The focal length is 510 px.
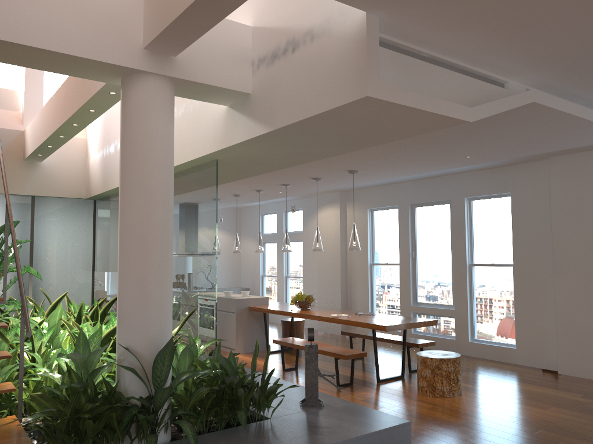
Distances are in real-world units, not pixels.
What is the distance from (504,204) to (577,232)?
121cm

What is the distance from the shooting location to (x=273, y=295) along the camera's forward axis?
11.8 m

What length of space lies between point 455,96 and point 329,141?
34.9 inches

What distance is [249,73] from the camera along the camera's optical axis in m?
3.52

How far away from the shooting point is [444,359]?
5.31m

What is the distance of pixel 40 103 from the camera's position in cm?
673

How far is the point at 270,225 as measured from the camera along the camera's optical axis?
12001 millimetres

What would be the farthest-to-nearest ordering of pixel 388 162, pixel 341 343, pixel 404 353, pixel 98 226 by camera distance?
pixel 341 343 > pixel 98 226 > pixel 404 353 > pixel 388 162

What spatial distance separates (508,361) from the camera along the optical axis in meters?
7.01

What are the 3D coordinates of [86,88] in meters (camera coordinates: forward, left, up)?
(4.11, 1.68, 1.07)

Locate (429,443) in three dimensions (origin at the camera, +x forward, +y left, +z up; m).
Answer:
(4.00, -1.04, -1.73)

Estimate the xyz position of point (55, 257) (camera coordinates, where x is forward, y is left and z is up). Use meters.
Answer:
(6.76, 3.17, -0.47)

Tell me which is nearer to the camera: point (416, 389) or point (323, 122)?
point (323, 122)

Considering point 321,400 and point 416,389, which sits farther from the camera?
point 416,389

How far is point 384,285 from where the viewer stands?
29.6 ft

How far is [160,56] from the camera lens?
314 centimetres

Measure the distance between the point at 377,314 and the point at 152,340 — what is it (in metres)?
4.16

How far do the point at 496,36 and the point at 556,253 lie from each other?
4.32 meters

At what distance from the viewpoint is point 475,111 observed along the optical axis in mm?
3155

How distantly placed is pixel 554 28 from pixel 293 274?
8836 millimetres

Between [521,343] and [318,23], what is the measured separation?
5600 millimetres

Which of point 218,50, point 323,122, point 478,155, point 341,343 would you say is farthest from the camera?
point 341,343

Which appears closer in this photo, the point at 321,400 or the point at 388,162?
the point at 321,400
